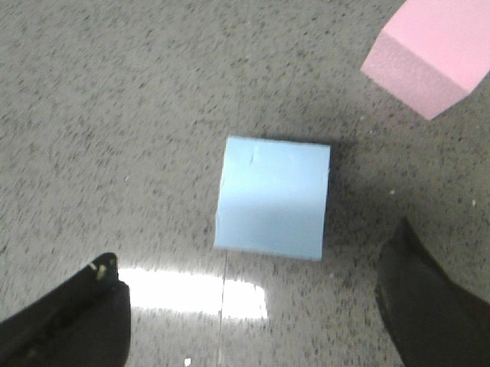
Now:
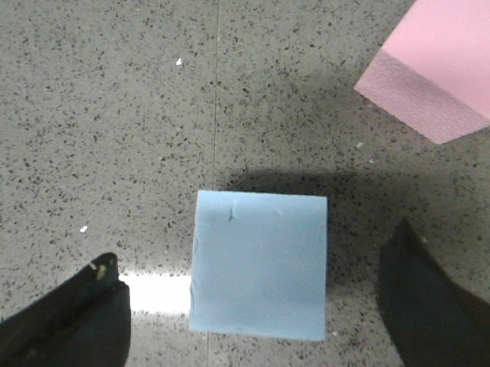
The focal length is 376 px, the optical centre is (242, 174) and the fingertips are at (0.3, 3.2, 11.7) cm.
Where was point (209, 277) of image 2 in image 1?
[232, 208]
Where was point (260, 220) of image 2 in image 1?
[275, 163]
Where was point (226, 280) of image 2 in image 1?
[245, 210]
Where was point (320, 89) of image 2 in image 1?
[332, 69]
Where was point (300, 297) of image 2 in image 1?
[304, 224]
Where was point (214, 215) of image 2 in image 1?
[239, 158]
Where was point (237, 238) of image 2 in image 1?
[256, 176]
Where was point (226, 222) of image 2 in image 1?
[247, 164]
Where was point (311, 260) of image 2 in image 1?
[314, 196]
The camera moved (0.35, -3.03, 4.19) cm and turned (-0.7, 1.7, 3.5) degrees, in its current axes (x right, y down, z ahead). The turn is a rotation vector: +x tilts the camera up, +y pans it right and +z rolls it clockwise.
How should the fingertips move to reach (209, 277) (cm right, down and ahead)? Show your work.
Match in image 1: (232, 208)
Lens distortion: small
Corrected for the turn = (232, 208) rotated by (0.7, -1.7, -3.5) degrees = (223, 204)
Disparity in y = 204 - 277 = -73 px
Pixels from centre = 204 - 174 = 30 px
Depth = (focal length · move down - pixels from centre · move ahead) / disparity = (376 · (-3.03) - 30 · 4.19) / (-73) = (-1139.28 - 125.7) / (-73) = -1264.98 / (-73) = 17.3 cm
Right of the camera = (x - centre x) · depth / focal length = (209 - 242) · 17.3 / 376 = -1.5 cm
Down from the camera = (y - centre y) · depth / focal length = (277 - 174) · 17.3 / 376 = 4.7 cm
From the fingertips = (right, down, depth) - fingertips = (-1.5, 4.7, 17.3) - (0.3, 3.2, 11.7) = (-1.8, 1.5, 5.6) cm
Would closing now pinch that exact spot? no
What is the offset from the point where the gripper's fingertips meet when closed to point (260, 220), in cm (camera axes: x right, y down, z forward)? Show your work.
Match in image 1: (275, 163)
Lens distortion: small
Corrected for the turn = (275, 163) rotated by (0.7, -1.7, -3.5) degrees = (263, 157)
Disparity in y = 157 - 220 = -63 px
Pixels from centre = 157 - 174 = -17 px
Depth = (focal length · move down - pixels from centre · move ahead) / disparity = (376 · (-3.03) - (-17) · 4.19) / (-63) = (-1139.28 - (-71.23)) / (-63) = -1068.05 / (-63) = 17.0 cm
Right of the camera = (x - centre x) · depth / focal length = (260 - 242) · 17.0 / 376 = 0.8 cm
Down from the camera = (y - centre y) · depth / focal length = (220 - 174) · 17.0 / 376 = 2.1 cm
From the fingertips = (right, down, depth) - fingertips = (0.8, 2.1, 17.0) - (0.3, 3.2, 11.7) = (0.5, -1.1, 5.3) cm
Would closing now pinch that exact spot? no
